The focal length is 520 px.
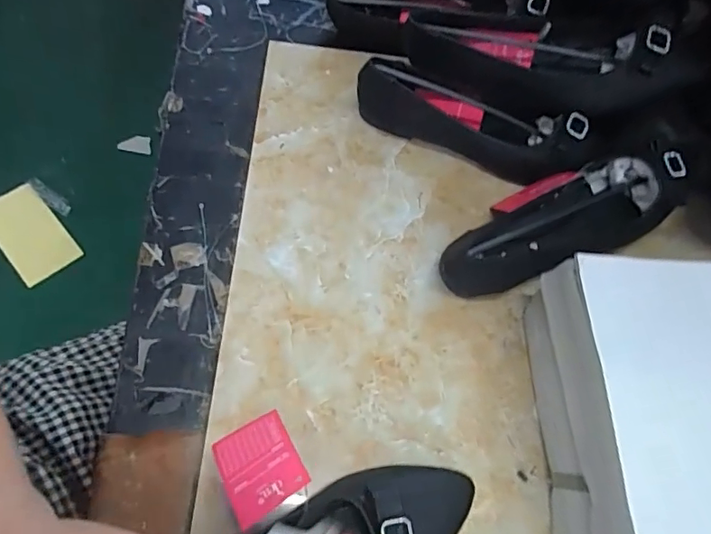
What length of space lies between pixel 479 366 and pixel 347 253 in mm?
150

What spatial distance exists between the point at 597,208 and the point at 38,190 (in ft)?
4.114

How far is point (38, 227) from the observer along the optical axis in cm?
120.2

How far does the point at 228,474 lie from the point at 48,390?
0.223 metres

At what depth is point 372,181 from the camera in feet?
1.696

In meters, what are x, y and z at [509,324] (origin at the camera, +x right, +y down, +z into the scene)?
(0.135, 0.050, 0.472)

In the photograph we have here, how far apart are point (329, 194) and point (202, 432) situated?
242 mm

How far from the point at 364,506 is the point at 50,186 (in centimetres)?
127.1

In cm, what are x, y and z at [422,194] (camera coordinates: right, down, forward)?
(6.6, -7.2, 51.9)

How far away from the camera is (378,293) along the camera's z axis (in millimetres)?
465

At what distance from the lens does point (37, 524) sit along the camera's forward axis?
27.0 cm

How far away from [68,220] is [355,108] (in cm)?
102.0

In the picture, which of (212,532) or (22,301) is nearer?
(212,532)

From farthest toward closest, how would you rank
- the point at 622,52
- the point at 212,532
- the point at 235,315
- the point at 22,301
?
the point at 22,301
the point at 622,52
the point at 235,315
the point at 212,532

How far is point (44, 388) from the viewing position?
468mm

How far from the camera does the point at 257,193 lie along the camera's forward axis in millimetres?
490

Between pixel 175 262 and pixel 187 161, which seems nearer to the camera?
pixel 175 262

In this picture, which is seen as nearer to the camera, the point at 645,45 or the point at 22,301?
the point at 645,45

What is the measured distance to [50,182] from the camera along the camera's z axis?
1.290 metres

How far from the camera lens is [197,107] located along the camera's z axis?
535 mm

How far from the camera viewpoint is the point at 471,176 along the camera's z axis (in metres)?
0.540

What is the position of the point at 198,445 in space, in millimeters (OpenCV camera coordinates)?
(-120, 136, 396)

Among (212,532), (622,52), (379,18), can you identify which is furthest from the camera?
(379,18)
